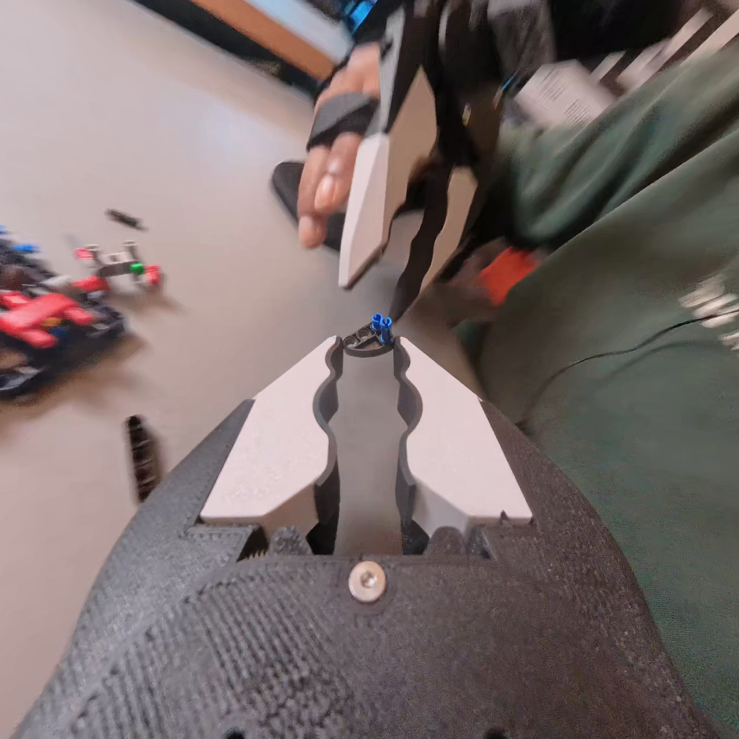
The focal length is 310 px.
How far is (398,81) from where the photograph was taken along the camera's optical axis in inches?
5.11

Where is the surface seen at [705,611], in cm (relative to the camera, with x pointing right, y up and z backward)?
(16.7, -12.0, -15.4)

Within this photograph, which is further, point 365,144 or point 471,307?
point 471,307

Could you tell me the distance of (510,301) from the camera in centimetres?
28.7

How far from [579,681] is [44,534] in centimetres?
15.9

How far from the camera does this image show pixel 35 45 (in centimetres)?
24.8

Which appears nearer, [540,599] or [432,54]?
[540,599]

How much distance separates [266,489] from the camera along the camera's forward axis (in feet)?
0.23

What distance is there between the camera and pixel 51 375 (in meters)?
0.14

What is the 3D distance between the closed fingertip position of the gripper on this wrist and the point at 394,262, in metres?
0.21

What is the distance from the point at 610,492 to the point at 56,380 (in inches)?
11.81

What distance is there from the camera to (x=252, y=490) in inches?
2.69

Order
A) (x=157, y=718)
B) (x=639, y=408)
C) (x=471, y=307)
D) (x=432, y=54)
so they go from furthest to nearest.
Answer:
(x=471, y=307), (x=639, y=408), (x=432, y=54), (x=157, y=718)

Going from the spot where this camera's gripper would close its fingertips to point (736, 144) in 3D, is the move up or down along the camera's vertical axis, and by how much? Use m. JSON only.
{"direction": "up", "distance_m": 0.127}

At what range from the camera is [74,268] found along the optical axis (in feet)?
0.55

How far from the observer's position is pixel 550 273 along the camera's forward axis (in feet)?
0.85

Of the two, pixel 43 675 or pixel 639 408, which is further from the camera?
pixel 639 408

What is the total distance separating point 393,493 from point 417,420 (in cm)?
11.1

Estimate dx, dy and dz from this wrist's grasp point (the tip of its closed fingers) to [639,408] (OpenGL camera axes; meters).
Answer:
(0.165, -0.038, -0.036)

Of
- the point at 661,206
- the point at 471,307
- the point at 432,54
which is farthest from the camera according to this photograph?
the point at 471,307

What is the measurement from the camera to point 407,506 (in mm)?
78

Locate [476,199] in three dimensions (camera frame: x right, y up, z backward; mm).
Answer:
(66, 105, -191)

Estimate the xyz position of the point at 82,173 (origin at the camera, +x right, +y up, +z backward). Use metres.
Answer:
(-0.187, 0.128, -0.203)

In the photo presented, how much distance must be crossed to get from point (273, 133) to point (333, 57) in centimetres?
21.4

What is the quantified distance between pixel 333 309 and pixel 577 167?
0.862 feet

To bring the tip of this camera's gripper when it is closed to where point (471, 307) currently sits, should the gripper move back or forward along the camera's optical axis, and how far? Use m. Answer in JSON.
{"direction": "forward", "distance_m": 0.369}

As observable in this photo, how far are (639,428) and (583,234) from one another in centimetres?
15.5
